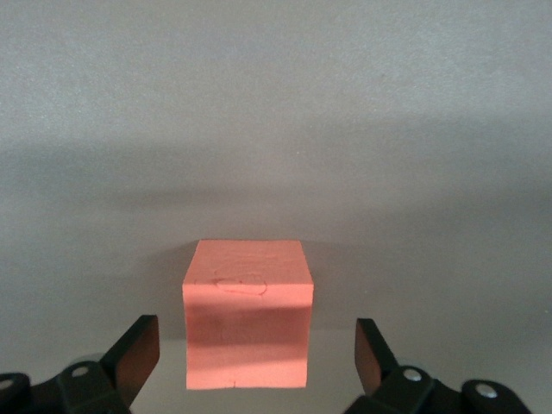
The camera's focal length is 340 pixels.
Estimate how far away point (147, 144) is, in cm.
18.7
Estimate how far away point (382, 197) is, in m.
0.202
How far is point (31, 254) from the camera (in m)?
0.201
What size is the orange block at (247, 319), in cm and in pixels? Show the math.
Actual span ≈ 7.8 cm
Endpoints: (247, 241), (247, 386)
Span in the image = 386 − 241 = 145 px
